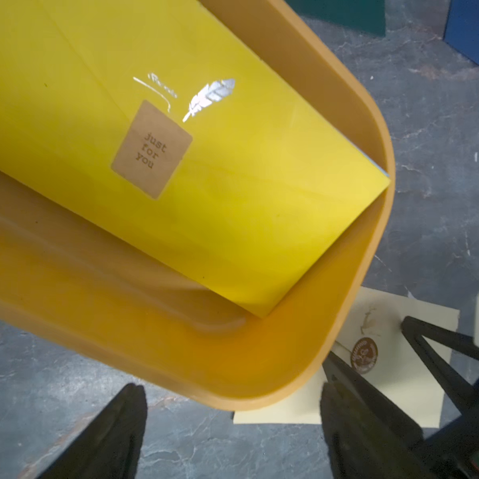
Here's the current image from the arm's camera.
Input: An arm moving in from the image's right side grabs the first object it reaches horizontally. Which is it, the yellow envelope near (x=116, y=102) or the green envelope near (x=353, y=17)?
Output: the green envelope
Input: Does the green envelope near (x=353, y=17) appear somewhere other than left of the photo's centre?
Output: yes
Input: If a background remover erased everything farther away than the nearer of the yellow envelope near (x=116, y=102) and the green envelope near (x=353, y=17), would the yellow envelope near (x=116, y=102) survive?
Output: yes
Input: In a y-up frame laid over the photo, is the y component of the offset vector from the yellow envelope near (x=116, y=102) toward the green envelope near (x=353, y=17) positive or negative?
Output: positive
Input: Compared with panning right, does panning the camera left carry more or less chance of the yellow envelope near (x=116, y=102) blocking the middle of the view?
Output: more
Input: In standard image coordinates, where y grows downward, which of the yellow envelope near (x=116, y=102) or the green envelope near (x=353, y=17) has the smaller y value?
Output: the green envelope
